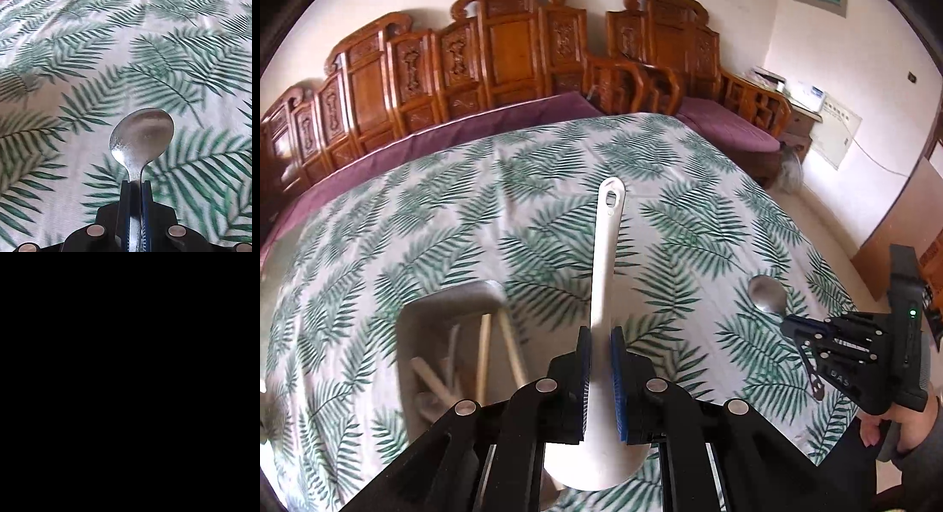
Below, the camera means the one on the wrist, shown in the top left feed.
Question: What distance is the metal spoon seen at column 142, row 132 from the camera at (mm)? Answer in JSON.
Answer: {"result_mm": 147}

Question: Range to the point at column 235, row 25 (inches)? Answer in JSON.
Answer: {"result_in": 13.0}

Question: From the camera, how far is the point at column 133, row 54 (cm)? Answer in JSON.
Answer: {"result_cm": 29.2}

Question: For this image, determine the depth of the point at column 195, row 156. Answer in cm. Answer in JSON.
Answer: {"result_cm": 19.3}

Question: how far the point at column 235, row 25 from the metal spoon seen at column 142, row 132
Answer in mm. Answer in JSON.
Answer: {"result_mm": 321}

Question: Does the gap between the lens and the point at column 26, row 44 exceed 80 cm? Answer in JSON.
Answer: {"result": false}

